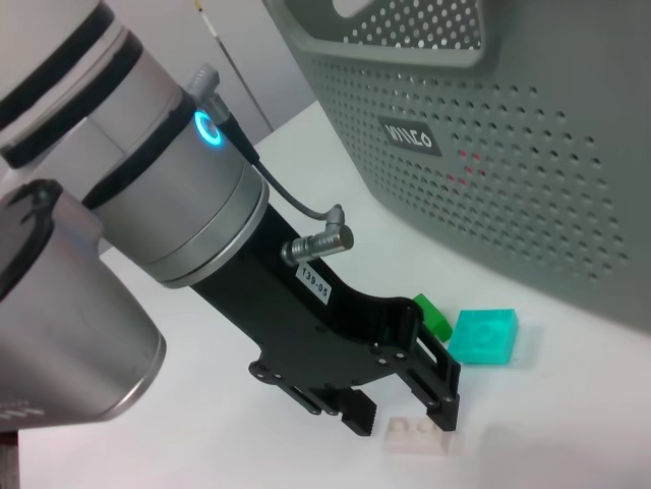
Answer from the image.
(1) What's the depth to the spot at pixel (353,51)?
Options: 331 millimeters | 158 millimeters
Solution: 331 millimeters
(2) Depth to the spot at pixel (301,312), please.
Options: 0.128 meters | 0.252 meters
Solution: 0.252 meters
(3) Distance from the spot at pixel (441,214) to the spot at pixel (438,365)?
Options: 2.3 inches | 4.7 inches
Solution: 4.7 inches
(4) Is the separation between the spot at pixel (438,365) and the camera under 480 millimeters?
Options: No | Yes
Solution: Yes
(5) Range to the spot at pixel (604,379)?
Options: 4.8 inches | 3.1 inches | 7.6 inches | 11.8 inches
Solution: 11.8 inches
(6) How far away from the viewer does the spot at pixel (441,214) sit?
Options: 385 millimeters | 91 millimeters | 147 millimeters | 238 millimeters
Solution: 385 millimeters
